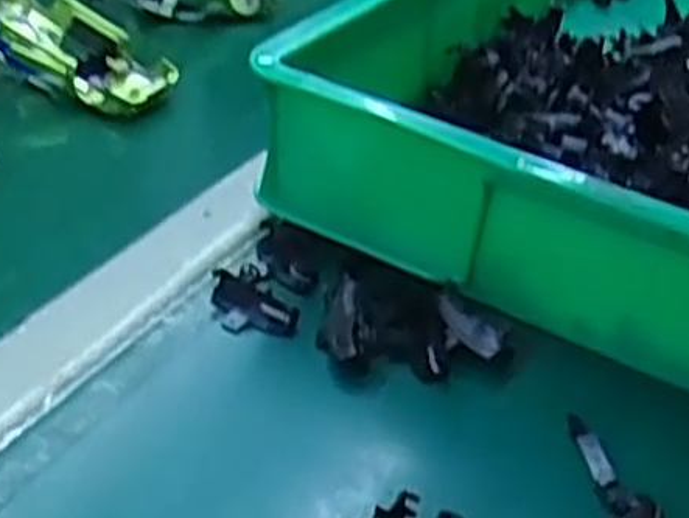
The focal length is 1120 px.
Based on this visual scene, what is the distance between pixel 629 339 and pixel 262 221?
17.4 centimetres

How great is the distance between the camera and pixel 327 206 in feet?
1.663

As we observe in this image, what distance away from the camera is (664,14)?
76.7cm

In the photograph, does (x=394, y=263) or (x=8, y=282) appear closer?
(x=394, y=263)

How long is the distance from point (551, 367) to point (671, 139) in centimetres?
18.9

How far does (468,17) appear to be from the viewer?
0.675 metres

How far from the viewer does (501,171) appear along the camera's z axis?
442 millimetres

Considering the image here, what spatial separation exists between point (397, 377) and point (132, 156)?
0.250m

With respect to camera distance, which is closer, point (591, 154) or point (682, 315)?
point (682, 315)

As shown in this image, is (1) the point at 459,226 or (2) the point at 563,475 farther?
(1) the point at 459,226

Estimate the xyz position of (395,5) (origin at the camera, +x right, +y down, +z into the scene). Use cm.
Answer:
(2.7, -13.4, 58.7)

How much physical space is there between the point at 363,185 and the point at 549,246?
87mm

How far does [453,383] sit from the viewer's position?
1.477 feet

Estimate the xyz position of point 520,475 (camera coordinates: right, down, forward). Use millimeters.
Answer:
(64, 78, 413)

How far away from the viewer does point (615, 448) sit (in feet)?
1.401

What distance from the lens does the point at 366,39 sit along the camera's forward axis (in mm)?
578

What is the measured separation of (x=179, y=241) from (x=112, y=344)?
0.081 meters

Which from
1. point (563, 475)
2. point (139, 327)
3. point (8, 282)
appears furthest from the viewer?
point (8, 282)

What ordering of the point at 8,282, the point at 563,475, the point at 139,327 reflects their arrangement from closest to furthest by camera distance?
the point at 563,475, the point at 139,327, the point at 8,282

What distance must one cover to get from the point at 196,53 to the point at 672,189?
1.100ft

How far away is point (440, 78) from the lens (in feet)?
2.104

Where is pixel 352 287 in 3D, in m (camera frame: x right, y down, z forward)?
(0.003, 0.012, 0.472)

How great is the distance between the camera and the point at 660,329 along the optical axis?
17.84 inches
